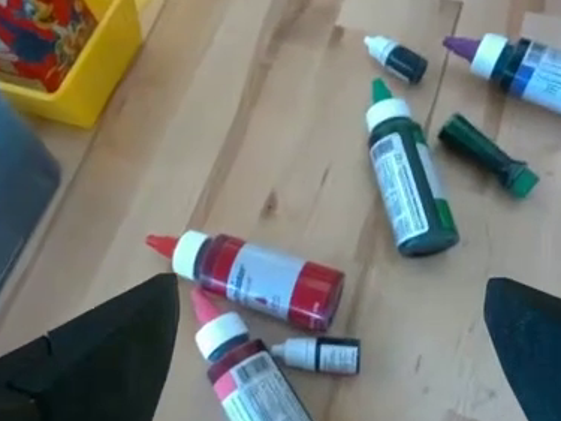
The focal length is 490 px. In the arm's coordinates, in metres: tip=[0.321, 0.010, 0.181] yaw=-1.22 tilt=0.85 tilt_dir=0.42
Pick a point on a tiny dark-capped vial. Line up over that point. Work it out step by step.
Tiny dark-capped vial: at (314, 354)
Where the gripper would land: (335, 398)
Gap right in the picture ≈ -0.010 m
Gap up in the picture ≈ 0.020 m
Picture right, in the arm's axes = (cos(yaw), sin(yaw)) = (cos(-1.22), sin(-1.22)) = (0.344, -0.939)
Picture up, in the arm's axes = (-sin(yaw), cos(yaw)) = (0.939, 0.344)
Move = gap right × picture right + gap up × picture up = -0.010 × (0.344, -0.939) + 0.020 × (0.939, 0.344) = (0.015, 0.016) m
Goal = tip + move = (0.321, 0.010) + (0.015, 0.016) = (0.336, 0.026) m
Length of the move = √(0.015² + 0.016²) = 0.022 m
Lined up before the move (within 0.02 m)? 0.022 ≥ 0.02, so no
